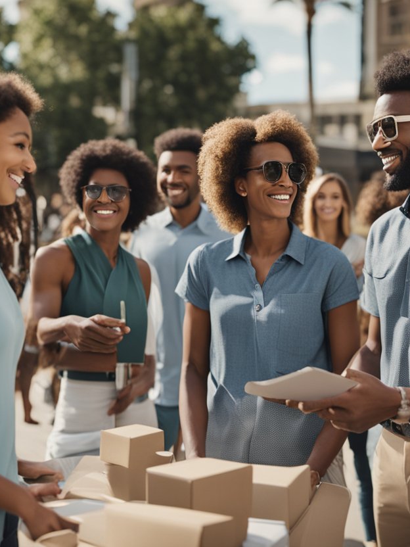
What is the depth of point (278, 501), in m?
2.014
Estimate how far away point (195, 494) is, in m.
1.808
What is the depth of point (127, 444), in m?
2.162
